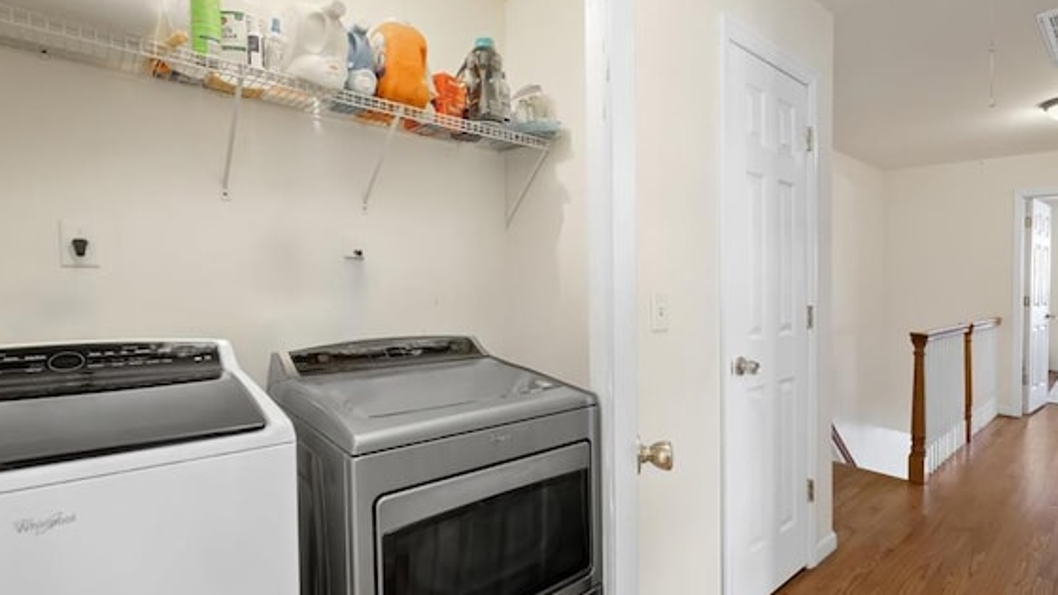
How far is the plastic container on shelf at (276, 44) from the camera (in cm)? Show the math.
Endpoints: (276, 16), (276, 71)
Actual size ~ 13.1 cm
Size in the image = 71 - 16 = 55 px
Focal length ~ 570 px
Depth = focal length * actual size / size in the image = 570 * 13.1 / 55 = 135.8 cm
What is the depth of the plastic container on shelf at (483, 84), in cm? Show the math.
Endpoints: (480, 37), (498, 122)
Actual size ~ 26.1 cm
Size in the image = sqrt((498 - 480)**2 + (122 - 37)**2) = 87 px
Depth = focal length * actual size / size in the image = 570 * 26.1 / 87 = 171.0 cm
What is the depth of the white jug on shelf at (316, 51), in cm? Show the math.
Endpoints: (334, 0), (334, 91)
Actual size ~ 22.2 cm
Size in the image = 91 - 0 = 91 px
Depth = focal length * actual size / size in the image = 570 * 22.2 / 91 = 139.1 cm
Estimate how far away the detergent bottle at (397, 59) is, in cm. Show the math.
Endpoints: (397, 21), (405, 106)
Actual size ~ 22.9 cm
Size in the image = sqrt((405 - 397)**2 + (106 - 21)**2) = 85 px
Depth = focal length * actual size / size in the image = 570 * 22.9 / 85 = 153.6 cm
